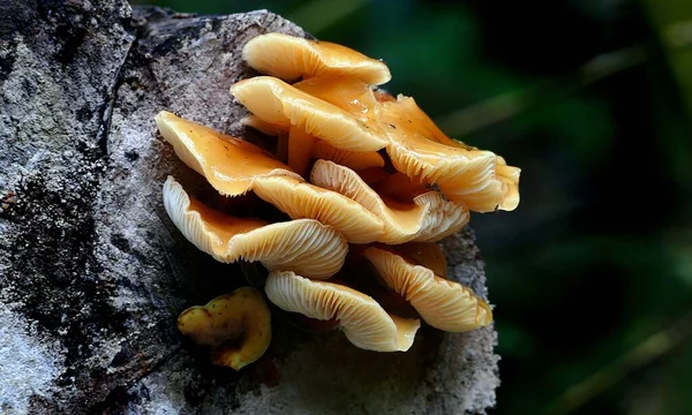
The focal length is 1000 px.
(1) How wide is the small yellow mushroom at 231,326 where the fingers would close on it?
Solution: Just about 2 cm.
(2) the mushroom cluster at 339,196, width
Solution: The mushroom cluster at 339,196: about 9 cm.
(3) Figure out the length of the pale cream mushroom cap at 256,236.
Solution: close to 4 cm
